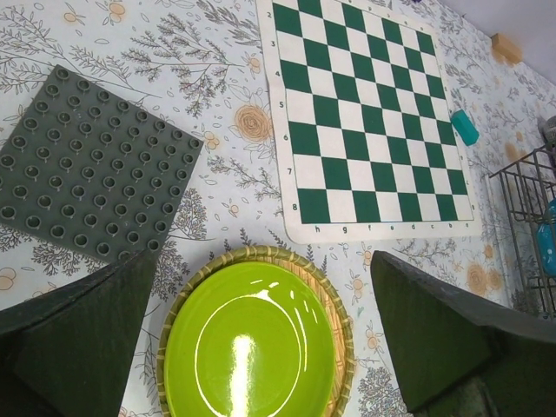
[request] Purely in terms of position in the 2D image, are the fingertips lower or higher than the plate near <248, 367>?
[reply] higher
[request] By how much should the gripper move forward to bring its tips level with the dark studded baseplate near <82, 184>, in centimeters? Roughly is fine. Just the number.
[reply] 11
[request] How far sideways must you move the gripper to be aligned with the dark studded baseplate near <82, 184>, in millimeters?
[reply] 131 left
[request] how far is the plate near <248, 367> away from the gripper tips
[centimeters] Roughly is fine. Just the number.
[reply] 18
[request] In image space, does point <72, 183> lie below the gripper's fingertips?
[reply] no
